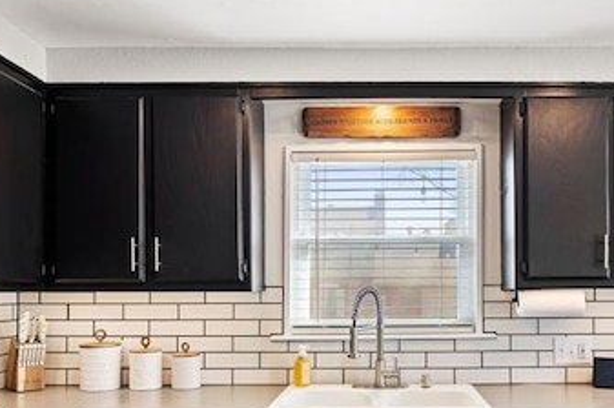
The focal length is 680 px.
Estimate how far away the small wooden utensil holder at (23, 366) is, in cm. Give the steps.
Edges: (25, 342), (25, 392)
Physical size ≈ 21.2 cm
Size in the image = 392 − 342 = 50 px
Distance from the camera = focal length × physical size ÷ size in the image = 680 × 21.2 ÷ 50 = 288.3 cm
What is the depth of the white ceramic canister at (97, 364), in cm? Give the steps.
Edges: (100, 328), (100, 392)
Physical size ≈ 27.3 cm
Size in the image = 392 − 328 = 64 px
Distance from the camera = focal length × physical size ÷ size in the image = 680 × 27.3 ÷ 64 = 290.1 cm
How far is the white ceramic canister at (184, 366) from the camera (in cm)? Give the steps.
Edges: (186, 341), (186, 390)
Physical size ≈ 21.3 cm
Size in the image = 390 − 341 = 49 px
Distance from the camera = focal length × physical size ÷ size in the image = 680 × 21.3 ÷ 49 = 295.6 cm
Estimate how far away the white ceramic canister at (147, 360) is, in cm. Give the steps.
Edges: (145, 335), (145, 391)
Physical size ≈ 24.0 cm
Size in the image = 391 − 335 = 56 px
Distance from the camera = focal length × physical size ÷ size in the image = 680 × 24.0 ÷ 56 = 291.4 cm
